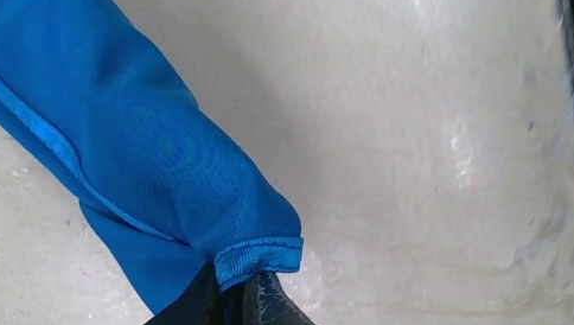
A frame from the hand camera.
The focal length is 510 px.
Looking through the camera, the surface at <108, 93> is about 17.9 centimeters away.
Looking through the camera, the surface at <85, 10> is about 19.3 centimeters away.
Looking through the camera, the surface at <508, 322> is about 25.5 centimeters away.
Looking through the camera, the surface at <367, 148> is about 24.1 centimeters away.
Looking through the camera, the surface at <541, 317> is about 25.5 centimeters away.
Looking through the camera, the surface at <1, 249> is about 23.9 centimeters away.
